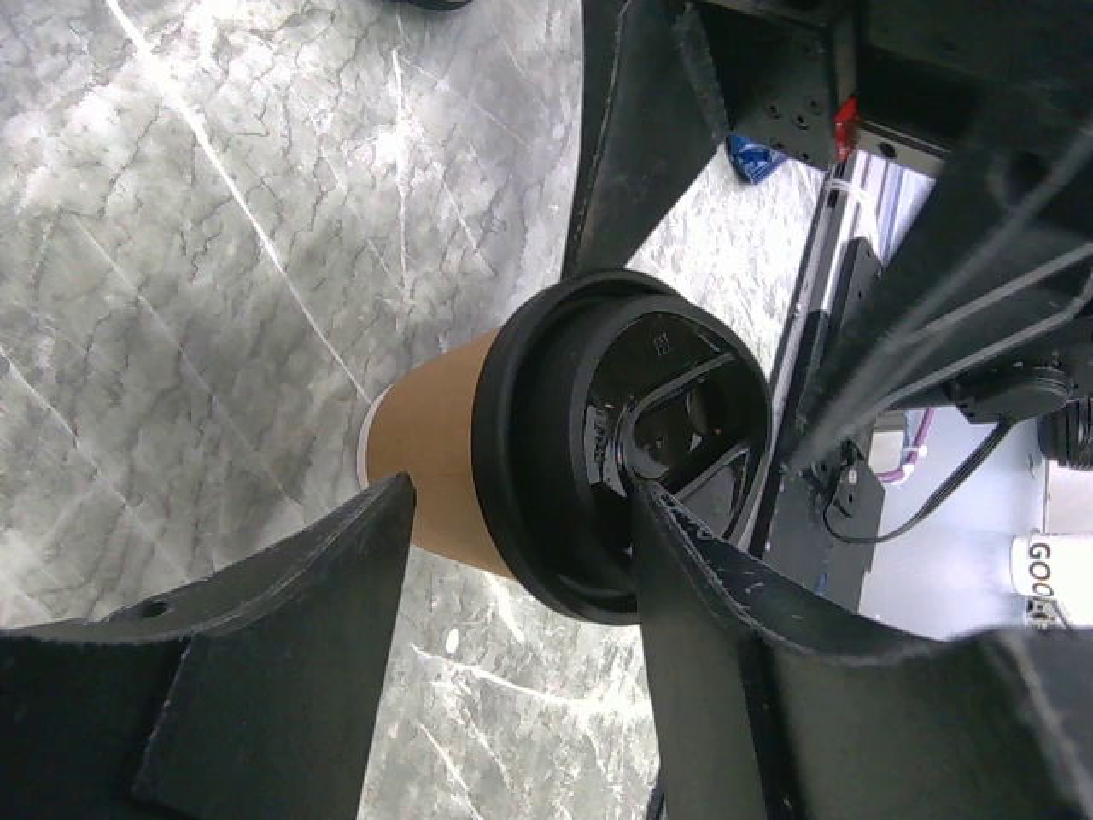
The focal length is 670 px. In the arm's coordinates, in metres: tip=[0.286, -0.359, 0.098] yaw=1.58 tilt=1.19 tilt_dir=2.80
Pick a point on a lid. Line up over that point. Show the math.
Lid: at (562, 393)
Going straight down, the gripper lands at: (517, 493)
Gap right in the image ≈ -0.002 m
Gap up in the image ≈ 0.019 m
Image right, in the arm's axes = (cos(yaw), sin(yaw)) = (cos(1.58), sin(1.58)) = (-0.009, 1.000)
Image up, in the arm's axes = (-sin(yaw), cos(yaw)) = (-1.000, -0.009)
Move = gap right × image right + gap up × image up = -0.002 × (-0.009, 1.000) + 0.019 × (-1.000, -0.009) = (-0.019, -0.002) m
New position = tip + move = (0.286, -0.359) + (-0.019, -0.002) = (0.267, -0.361) m
Length of the move = √((-0.019)² + (-0.002)²) = 0.019 m
Lined up already (within 0.02 m)? 0.019 < 0.02, so yes
